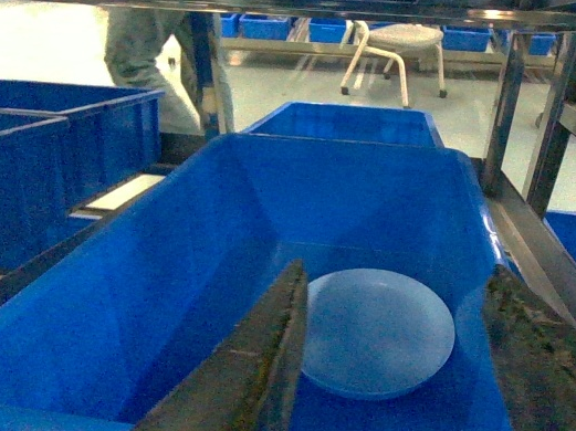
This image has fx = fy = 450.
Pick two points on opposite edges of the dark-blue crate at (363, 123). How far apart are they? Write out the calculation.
Actual size ≈ 32.9 cm
Edge pixels: (266, 117), (436, 129)
Size in pixels = sqrt((436 - 266)^2 + (129 - 117)^2) = 170 px
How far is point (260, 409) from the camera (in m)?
0.069
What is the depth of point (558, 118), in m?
0.920
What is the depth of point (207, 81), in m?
0.993
